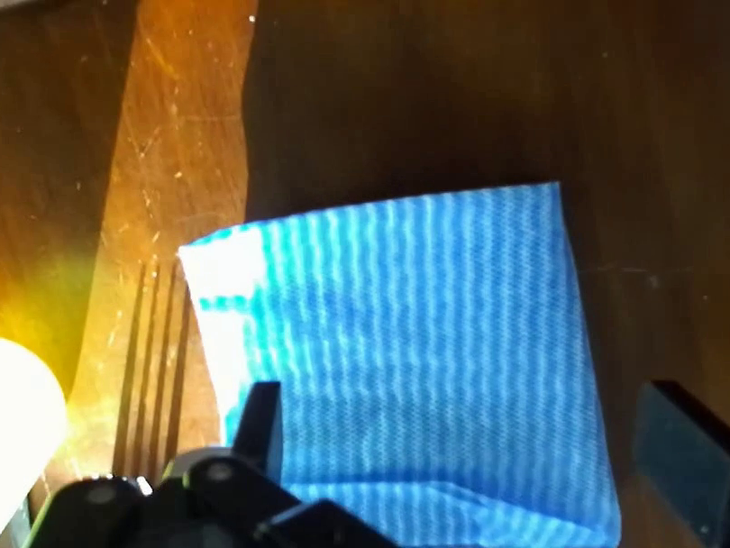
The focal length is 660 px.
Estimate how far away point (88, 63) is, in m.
0.227
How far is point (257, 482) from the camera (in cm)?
11.2
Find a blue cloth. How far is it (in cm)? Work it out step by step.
Location: (424, 342)
Opposite edges: (223, 422), (591, 356)
Apparent size = sqrt((591 - 223)^2 + (422 - 356)^2) = 374 px
Real size: about 13.8 cm
Distance from the camera = focal length * real size / apparent size = 660 * 13.8 / 374 = 24.4 cm
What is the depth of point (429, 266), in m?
0.230
